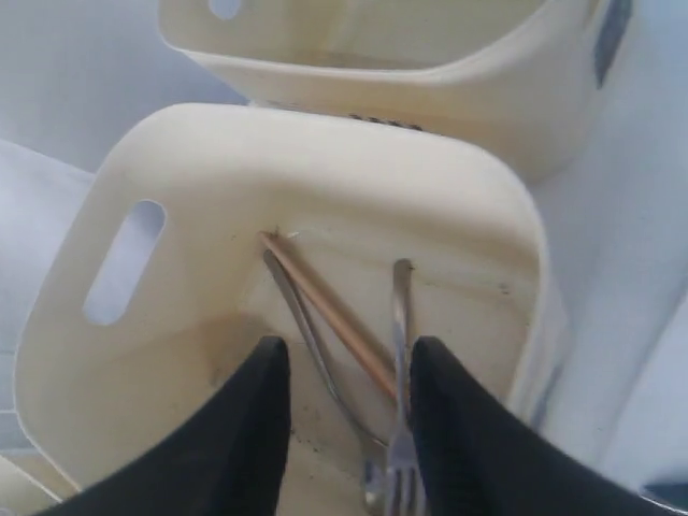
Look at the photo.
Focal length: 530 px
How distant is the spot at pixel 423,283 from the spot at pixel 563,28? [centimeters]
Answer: ~17.4 cm
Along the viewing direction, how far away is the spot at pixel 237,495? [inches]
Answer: ~3.7 in
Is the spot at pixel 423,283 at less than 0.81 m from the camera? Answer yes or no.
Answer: Yes
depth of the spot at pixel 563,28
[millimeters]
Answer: ~199 mm
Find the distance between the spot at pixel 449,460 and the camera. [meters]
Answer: ~0.103 m
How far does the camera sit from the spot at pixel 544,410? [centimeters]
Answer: ~27.4 cm
